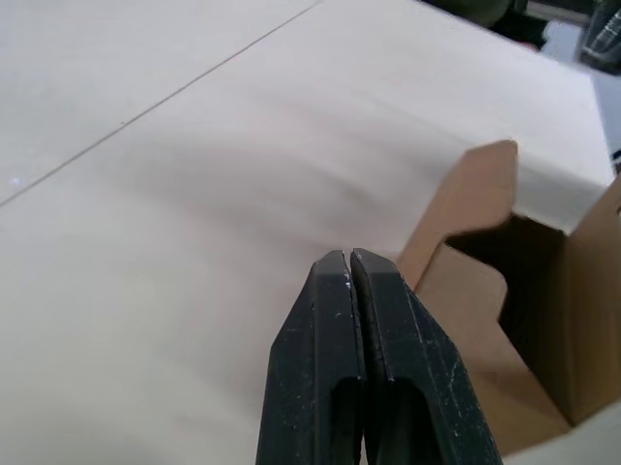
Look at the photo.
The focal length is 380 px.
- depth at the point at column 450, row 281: 12.9 cm.
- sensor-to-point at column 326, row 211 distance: 25.3 cm.
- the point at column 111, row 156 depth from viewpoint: 24.5 cm.
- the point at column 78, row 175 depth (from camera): 22.9 cm.
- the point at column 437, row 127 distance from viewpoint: 36.0 cm.
